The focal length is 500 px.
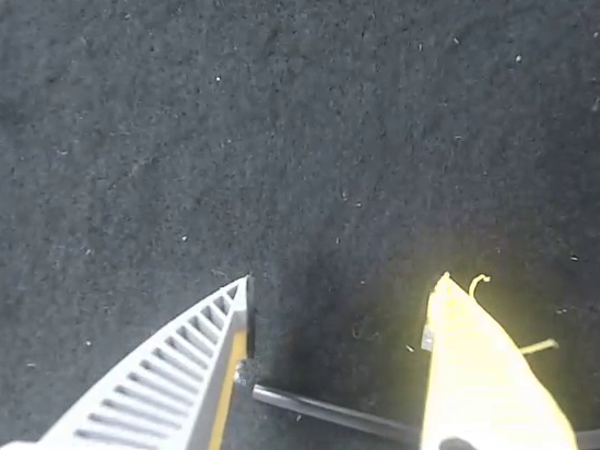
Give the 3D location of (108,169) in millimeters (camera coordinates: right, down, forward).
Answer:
(-59, -17, 155)

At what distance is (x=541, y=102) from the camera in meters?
0.148

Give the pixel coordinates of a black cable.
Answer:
[327,410]

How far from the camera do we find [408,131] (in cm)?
14.9

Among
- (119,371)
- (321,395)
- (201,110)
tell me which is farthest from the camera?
(201,110)

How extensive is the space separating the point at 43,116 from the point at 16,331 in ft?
0.221

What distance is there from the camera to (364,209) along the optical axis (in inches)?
5.74

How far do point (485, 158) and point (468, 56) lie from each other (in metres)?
0.033

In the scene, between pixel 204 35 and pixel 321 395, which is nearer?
pixel 321 395

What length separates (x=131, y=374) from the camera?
9.1 cm

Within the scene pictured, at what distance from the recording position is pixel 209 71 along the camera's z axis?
15.9cm

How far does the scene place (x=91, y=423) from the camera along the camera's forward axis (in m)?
0.080

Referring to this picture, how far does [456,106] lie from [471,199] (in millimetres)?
29

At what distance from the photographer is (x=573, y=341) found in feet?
0.439

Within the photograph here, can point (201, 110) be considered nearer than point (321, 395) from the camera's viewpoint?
No

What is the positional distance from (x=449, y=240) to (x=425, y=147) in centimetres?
2.9

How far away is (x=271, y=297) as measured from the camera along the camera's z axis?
143 millimetres

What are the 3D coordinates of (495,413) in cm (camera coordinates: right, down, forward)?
(3.1, 2.9, 7.8)
